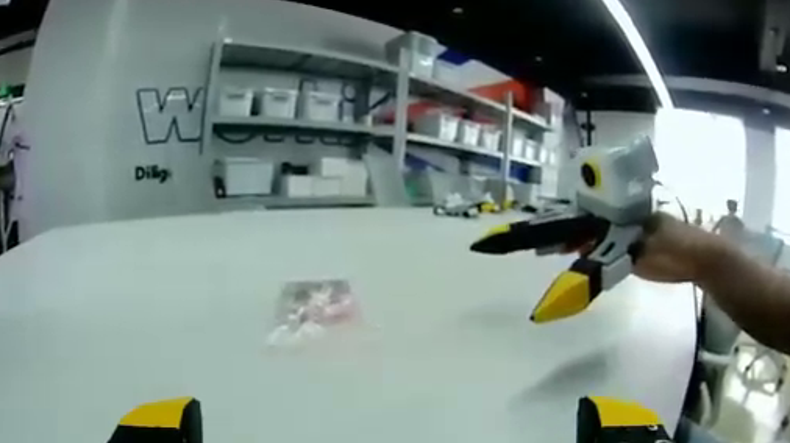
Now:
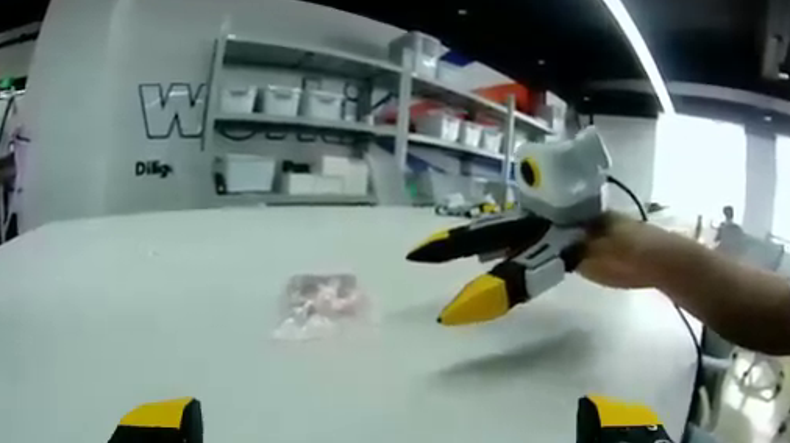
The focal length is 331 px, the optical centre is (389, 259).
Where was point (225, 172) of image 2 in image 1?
[224, 175]
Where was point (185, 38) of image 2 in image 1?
[181, 42]
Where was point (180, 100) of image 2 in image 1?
[177, 104]
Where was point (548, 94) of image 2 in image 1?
[546, 91]
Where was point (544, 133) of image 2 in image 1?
[542, 130]
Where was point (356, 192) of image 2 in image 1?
[355, 193]
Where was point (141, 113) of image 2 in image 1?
[139, 118]
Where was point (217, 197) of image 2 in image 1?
[217, 200]
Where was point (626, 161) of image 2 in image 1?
hidden
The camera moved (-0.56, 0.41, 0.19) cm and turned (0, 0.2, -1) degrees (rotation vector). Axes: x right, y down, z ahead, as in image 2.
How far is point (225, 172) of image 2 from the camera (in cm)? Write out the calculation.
In image 1: (224, 175)
Lens distortion: too large to triangulate
Estimated depth ≈ 216.5 cm
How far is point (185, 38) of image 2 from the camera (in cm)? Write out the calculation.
In image 1: (181, 42)
Lens distortion: too large to triangulate
Estimated depth ≈ 187.0 cm
